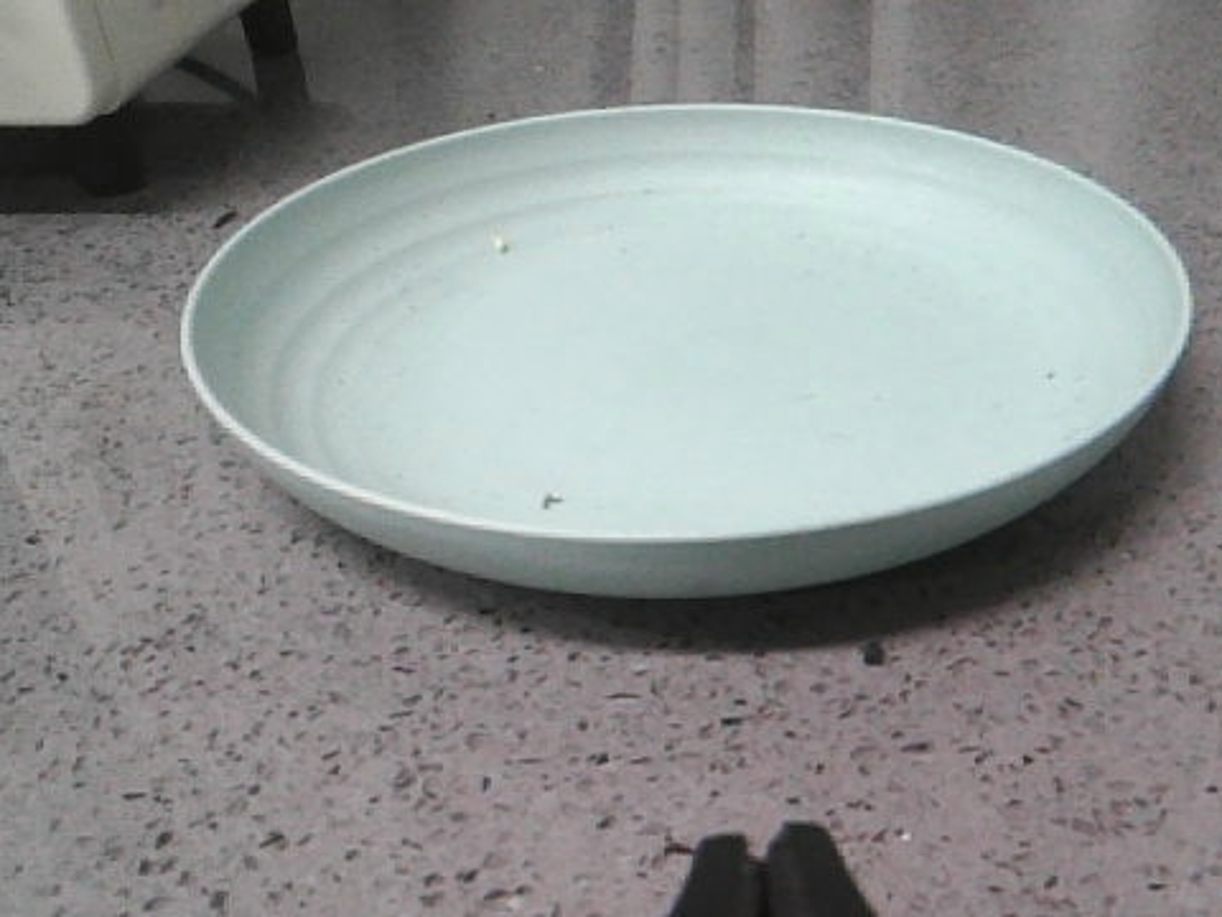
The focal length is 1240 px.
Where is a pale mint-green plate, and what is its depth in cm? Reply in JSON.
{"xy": [647, 350], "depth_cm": 28.1}
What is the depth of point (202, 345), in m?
0.237
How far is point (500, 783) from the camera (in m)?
0.183
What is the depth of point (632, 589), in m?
0.202
